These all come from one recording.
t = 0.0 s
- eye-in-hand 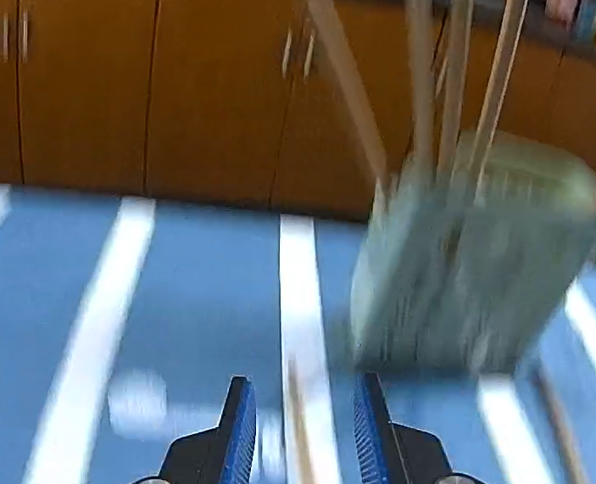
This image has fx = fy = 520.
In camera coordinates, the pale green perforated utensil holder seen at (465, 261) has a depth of 26.5 cm.
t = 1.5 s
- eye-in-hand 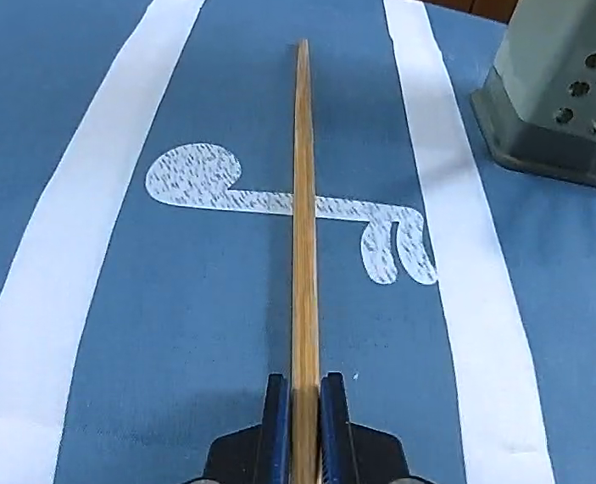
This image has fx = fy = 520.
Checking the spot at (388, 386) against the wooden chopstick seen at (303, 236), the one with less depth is the spot at (388, 386).
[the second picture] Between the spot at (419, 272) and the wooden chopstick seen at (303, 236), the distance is 3.9 cm.
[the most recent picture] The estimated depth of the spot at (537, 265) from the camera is 17.7 cm.
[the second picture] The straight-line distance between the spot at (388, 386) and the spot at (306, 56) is 16.3 cm.
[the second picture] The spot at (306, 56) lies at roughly 23.7 cm from the camera.
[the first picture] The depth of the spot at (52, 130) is 134.4 cm.
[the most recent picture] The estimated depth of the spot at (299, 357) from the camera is 13.3 cm.
